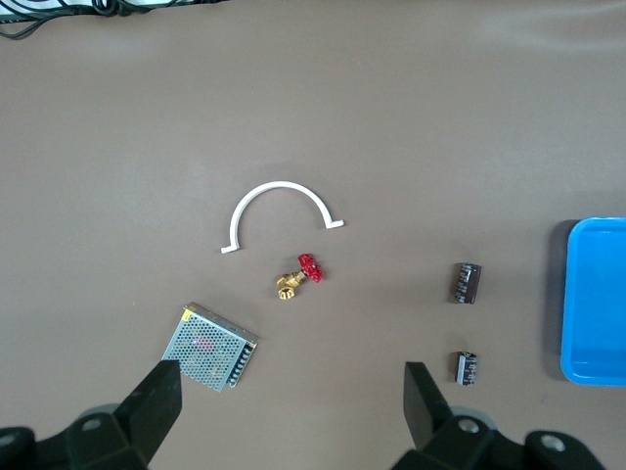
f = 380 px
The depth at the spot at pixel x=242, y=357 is 24 inches.
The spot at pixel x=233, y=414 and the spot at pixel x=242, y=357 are 4 inches apart.
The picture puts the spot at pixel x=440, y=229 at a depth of 24 inches.
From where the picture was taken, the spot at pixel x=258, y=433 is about 26 inches away.
